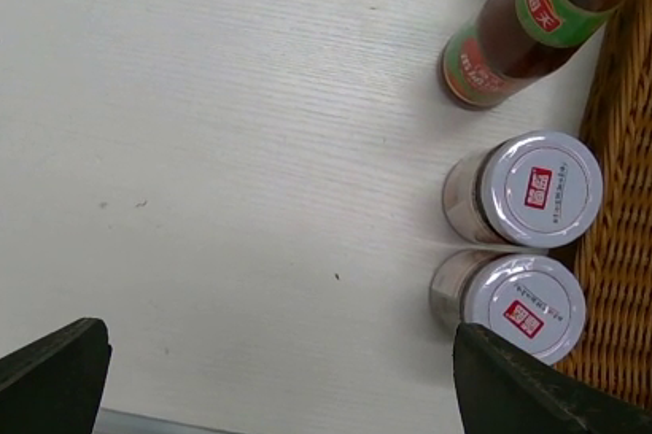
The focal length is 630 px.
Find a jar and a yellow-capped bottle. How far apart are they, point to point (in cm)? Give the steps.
Jar: pixel (528, 193), depth ≈ 31.9 cm
Yellow-capped bottle: pixel (551, 7), depth ≈ 26.1 cm
Difference across the image ≈ 7.3 cm
Depth difference = 31.9 - 26.1 = 5.8 cm
Straight-line distance = sqrt(difference across the image^2 + depth difference^2) = sqrt(7.3^2 + 5.8^2) = 9.3 cm
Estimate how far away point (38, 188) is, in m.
0.405
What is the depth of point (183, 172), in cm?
40.7
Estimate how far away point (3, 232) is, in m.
0.407
